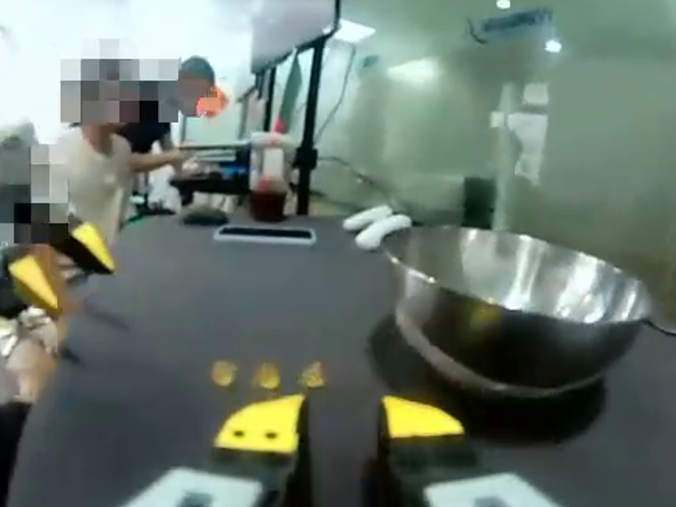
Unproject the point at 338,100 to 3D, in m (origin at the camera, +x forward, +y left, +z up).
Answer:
(1.308, -0.002, 0.669)

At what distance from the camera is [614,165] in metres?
0.399

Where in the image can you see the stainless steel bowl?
[520,295]

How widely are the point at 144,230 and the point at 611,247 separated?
84.4 cm

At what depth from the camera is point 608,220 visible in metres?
0.426

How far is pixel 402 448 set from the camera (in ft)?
0.251

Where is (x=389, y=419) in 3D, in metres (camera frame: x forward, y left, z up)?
(0.095, -0.017, -0.054)

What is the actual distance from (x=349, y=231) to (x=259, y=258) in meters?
0.246

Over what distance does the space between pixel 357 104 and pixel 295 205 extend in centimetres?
49.6

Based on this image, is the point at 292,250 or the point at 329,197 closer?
the point at 292,250

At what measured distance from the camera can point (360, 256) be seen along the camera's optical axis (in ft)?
1.627

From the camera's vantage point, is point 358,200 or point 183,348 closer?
point 183,348

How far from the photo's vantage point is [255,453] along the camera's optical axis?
0.226 feet

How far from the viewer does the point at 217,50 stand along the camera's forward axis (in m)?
2.378

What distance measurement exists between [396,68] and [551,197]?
2.225 feet

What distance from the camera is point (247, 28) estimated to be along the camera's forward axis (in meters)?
2.346

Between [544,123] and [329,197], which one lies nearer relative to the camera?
[544,123]

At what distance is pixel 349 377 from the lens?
0.213m
